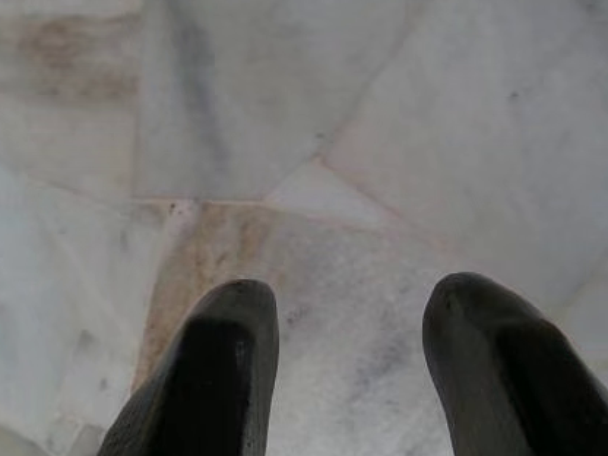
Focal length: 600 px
| point (63, 195)/point (532, 203) closer to camera | point (532, 203) |
| point (477, 151)/point (119, 48) closer to camera | point (477, 151) |
| the pale marble floor at (275, 85) camera range | 74.2 cm |
| measured distance point (222, 268) to point (247, 60) | 26.2 cm |
